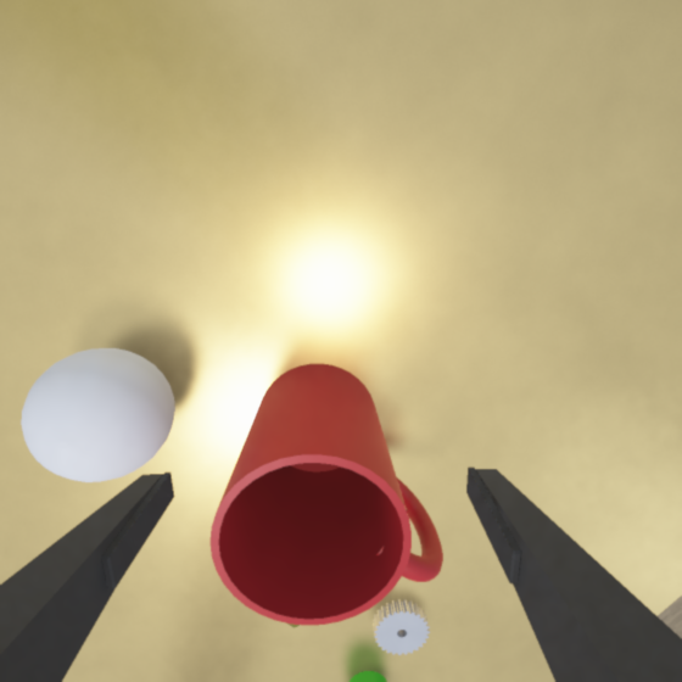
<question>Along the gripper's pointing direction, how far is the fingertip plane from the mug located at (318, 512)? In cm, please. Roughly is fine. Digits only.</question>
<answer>6</answer>
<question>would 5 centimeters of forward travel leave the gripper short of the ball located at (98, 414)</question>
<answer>No.</answer>
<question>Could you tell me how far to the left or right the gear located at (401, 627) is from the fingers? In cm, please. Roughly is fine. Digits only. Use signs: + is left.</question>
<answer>-5</answer>
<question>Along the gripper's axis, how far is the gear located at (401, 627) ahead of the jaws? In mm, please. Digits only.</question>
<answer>91</answer>
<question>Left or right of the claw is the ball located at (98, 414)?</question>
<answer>left</answer>
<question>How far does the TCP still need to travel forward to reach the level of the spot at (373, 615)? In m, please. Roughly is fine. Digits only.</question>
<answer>0.10</answer>
